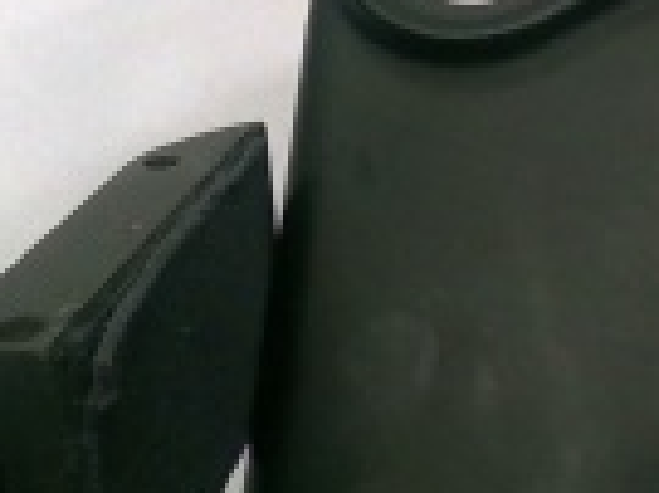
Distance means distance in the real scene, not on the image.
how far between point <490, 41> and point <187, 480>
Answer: 4.5 centimeters
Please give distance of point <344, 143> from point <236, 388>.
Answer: 2.4 centimeters
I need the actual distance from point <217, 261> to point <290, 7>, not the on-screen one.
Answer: 12.6 centimeters
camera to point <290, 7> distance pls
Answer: 20.4 centimeters
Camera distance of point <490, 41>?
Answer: 9.6 centimeters
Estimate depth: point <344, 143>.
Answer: 9.9 centimeters
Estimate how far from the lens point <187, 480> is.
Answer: 8.4 centimeters
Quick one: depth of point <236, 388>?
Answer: 9.1 centimeters
